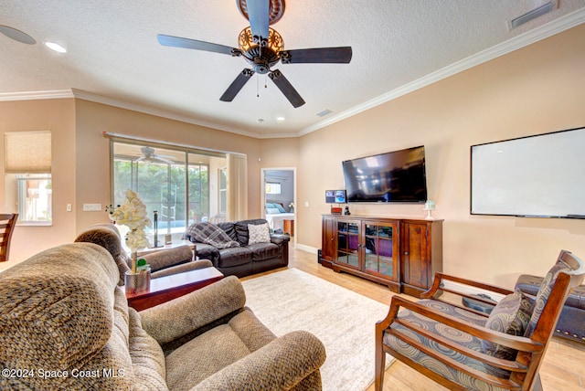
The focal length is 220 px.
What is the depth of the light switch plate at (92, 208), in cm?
346.7
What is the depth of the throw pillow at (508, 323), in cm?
105.7
